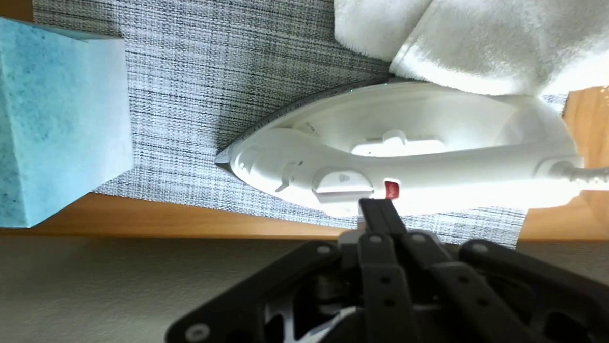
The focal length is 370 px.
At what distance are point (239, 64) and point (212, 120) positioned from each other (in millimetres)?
52

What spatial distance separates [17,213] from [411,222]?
29.3 cm

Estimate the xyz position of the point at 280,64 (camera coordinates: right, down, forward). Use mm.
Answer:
(-19, -88, 310)

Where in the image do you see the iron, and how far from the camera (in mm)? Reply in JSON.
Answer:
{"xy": [465, 167], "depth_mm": 208}

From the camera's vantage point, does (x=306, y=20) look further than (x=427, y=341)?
Yes

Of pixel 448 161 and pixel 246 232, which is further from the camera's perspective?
pixel 246 232

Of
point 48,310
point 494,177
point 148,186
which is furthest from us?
point 48,310

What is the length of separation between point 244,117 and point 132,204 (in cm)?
13.1

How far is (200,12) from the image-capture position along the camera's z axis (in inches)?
11.75

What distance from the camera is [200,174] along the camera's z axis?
1.096 feet

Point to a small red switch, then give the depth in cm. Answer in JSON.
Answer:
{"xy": [391, 189], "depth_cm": 20.5}

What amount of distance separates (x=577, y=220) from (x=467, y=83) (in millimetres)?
198

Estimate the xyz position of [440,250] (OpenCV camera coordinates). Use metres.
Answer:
(0.044, 0.026, 0.120)

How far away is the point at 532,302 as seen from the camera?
105mm

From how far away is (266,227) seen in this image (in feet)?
1.145

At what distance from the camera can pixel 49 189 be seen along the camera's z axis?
0.218 m

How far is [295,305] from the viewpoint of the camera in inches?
4.17

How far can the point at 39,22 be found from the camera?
0.299 meters

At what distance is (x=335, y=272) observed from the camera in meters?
0.119
